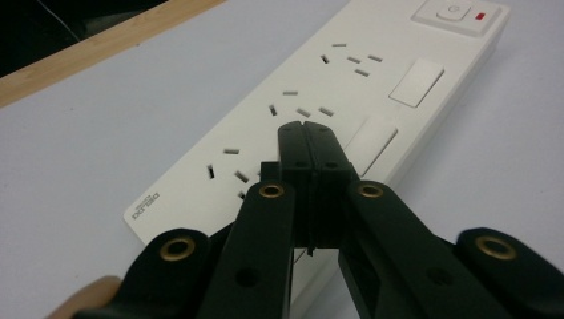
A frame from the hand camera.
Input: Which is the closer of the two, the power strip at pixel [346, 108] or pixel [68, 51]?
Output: Going with the power strip at pixel [346, 108].
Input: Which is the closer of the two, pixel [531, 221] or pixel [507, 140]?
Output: Going with pixel [531, 221].
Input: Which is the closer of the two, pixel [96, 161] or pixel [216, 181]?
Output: Going with pixel [216, 181].
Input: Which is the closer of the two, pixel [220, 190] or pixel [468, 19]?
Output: Going with pixel [220, 190].
